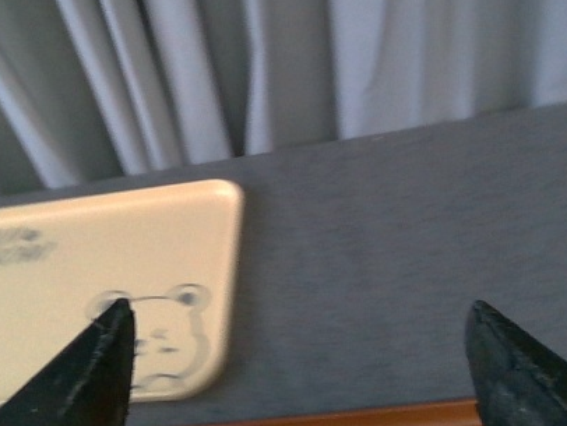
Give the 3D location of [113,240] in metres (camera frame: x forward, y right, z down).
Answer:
(0.518, -0.160, 0.026)

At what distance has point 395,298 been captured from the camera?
1.329ft

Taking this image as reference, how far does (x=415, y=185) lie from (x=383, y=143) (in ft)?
0.25

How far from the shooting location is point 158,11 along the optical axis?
46.1cm

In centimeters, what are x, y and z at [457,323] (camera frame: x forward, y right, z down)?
(37.9, 11.5, 7.3)

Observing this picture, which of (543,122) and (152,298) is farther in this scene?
(543,122)

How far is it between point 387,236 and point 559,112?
230 millimetres

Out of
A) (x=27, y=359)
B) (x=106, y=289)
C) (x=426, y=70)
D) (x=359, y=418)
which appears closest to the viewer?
(x=359, y=418)

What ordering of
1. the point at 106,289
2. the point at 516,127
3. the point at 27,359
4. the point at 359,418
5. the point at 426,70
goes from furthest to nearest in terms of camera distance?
the point at 516,127
the point at 426,70
the point at 106,289
the point at 27,359
the point at 359,418

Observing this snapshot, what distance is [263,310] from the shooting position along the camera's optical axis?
417 millimetres

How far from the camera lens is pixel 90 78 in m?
0.51

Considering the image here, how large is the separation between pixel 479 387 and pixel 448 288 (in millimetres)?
321

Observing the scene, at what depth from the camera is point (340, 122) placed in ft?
1.82

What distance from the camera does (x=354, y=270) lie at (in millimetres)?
433

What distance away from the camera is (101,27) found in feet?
1.56

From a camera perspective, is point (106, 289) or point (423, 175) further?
point (423, 175)

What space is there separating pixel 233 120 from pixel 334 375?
0.29 meters

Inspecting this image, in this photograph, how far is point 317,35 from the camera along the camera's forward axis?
50.4 centimetres

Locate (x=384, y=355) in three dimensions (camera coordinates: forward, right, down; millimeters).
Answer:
(369, 65, 92)

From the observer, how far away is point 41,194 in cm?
60.0

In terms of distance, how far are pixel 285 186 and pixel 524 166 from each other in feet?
0.69

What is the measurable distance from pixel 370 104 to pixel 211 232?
0.19 m

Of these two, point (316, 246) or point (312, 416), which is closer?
point (312, 416)
